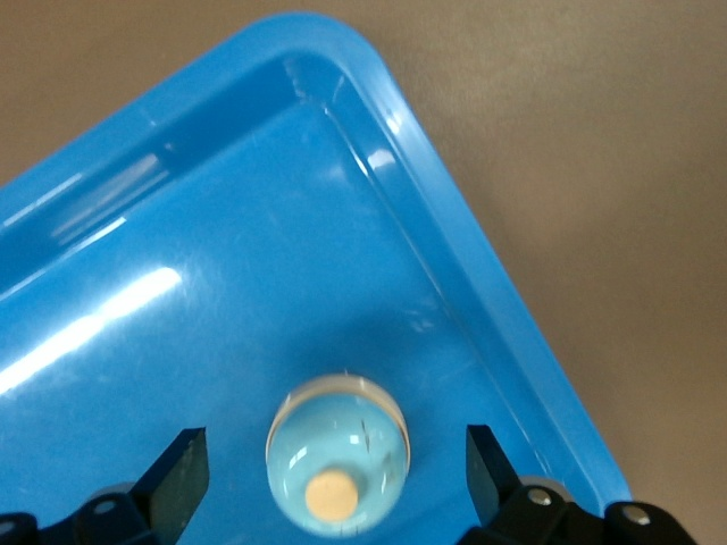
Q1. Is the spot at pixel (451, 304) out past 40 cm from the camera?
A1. No

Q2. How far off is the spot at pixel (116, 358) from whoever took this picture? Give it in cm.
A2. 19.9 cm

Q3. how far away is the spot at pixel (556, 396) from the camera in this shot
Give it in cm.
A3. 17.0 cm

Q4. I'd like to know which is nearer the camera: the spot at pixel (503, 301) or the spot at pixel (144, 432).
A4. The spot at pixel (503, 301)

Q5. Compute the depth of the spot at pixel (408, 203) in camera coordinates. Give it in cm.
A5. 17.4 cm

